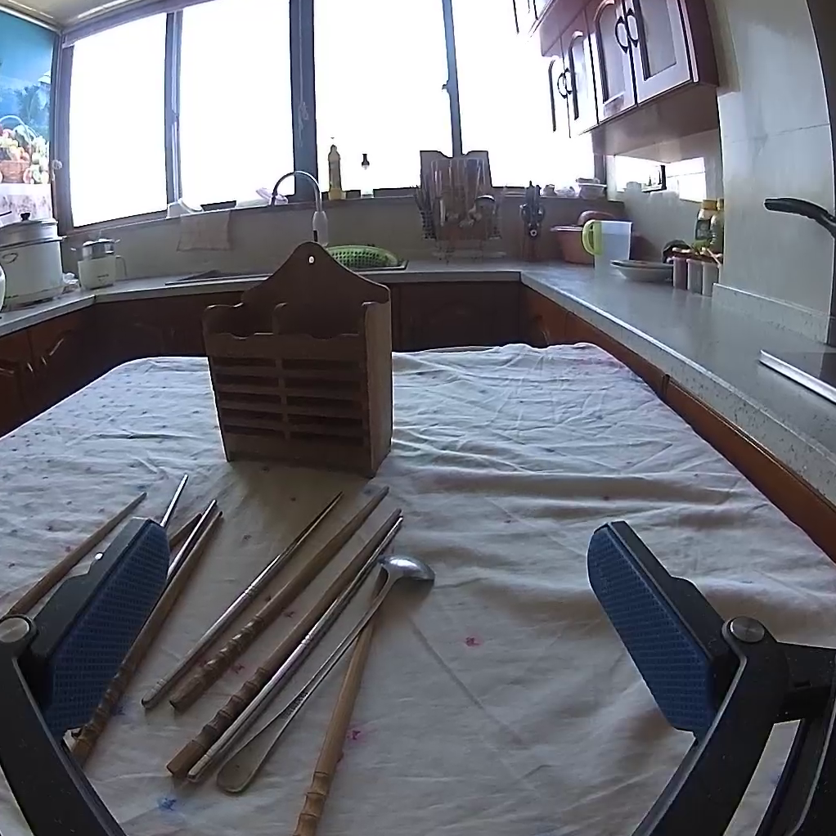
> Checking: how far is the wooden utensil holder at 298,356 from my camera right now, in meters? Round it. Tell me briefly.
The wooden utensil holder at 298,356 sits 0.39m from the camera.
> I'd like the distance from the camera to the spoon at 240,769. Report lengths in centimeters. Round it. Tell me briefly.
The camera is separated from the spoon at 240,769 by 15cm.
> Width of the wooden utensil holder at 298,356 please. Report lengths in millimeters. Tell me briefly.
The wooden utensil holder at 298,356 has a width of 154mm.
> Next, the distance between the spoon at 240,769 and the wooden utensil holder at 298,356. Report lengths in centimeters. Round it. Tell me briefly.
The spoon at 240,769 and the wooden utensil holder at 298,356 sit about 29cm from each other.
